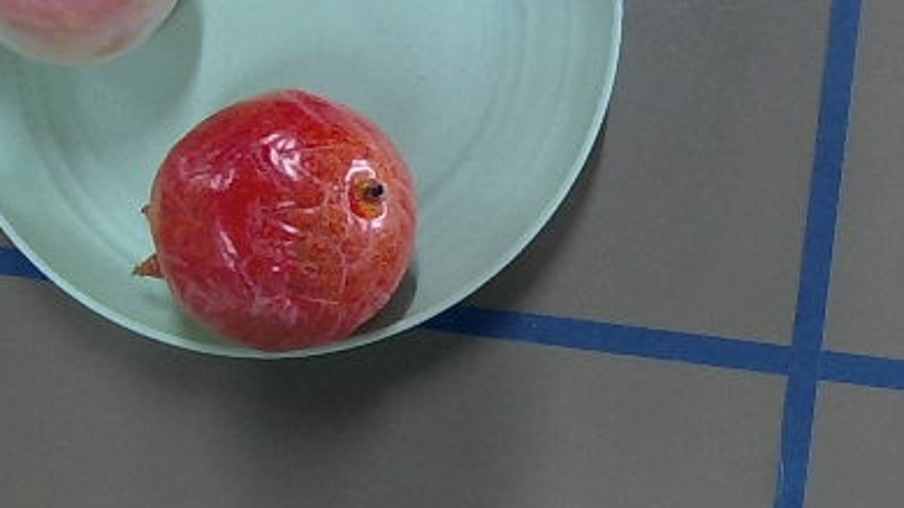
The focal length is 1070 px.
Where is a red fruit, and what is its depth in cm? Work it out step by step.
Pixel: (279, 212)
Edge pixels: (166, 160), (400, 278)
Apparent span = sqrt((400 - 166)^2 + (278 - 160)^2) = 262 px
Real span ≈ 7.6 cm
Distance = focal length * real span / apparent span = 1070 * 7.6 / 262 = 31.0 cm
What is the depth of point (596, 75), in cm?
35.6
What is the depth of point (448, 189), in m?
0.373
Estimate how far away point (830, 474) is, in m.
0.368
